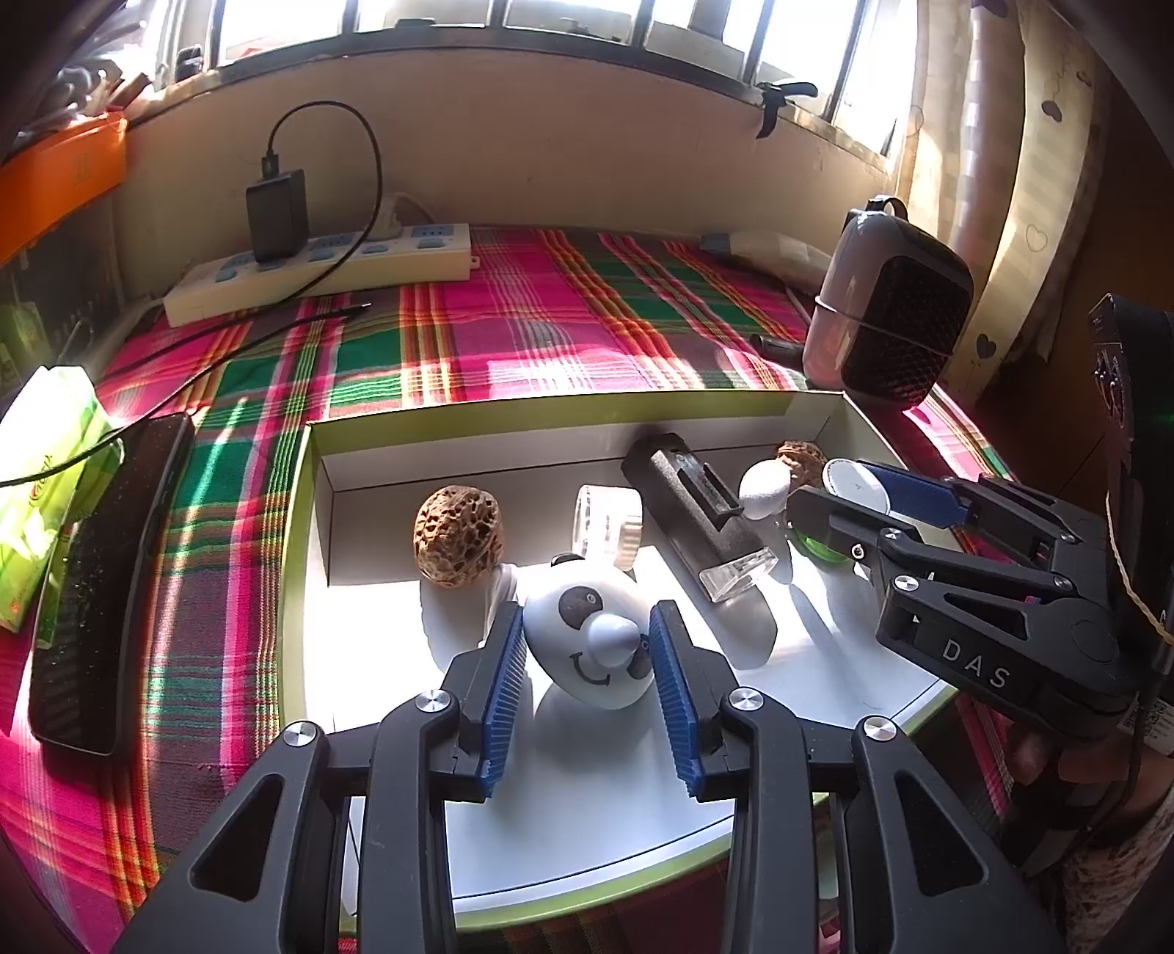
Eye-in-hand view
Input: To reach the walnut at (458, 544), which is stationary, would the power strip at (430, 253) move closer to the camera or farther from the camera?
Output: closer
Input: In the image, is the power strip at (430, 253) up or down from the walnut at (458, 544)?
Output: up
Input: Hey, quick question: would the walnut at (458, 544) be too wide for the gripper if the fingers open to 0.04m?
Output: nope
